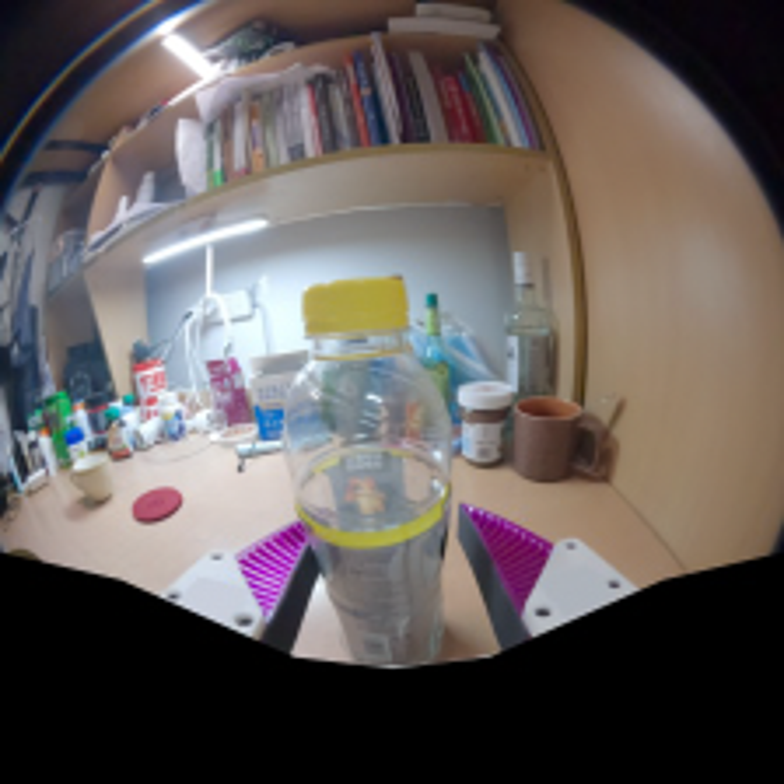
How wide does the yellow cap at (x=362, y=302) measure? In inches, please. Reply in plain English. In reality, the yellow cap at (x=362, y=302) is 0.7 in wide.
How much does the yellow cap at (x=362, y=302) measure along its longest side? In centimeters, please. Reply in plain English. The physical length of the yellow cap at (x=362, y=302) comes to roughly 3.5 cm.
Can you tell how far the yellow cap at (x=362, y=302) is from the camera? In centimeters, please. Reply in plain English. The distance from the camera to the yellow cap at (x=362, y=302) is 9.9 cm.
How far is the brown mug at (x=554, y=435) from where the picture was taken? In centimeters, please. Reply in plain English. The z-distance from the camera to the brown mug at (x=554, y=435) is 35.0 cm.
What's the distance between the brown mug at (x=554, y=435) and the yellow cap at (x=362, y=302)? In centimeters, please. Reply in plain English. The actual distance between the brown mug at (x=554, y=435) and the yellow cap at (x=362, y=302) is close to 34.2 cm.
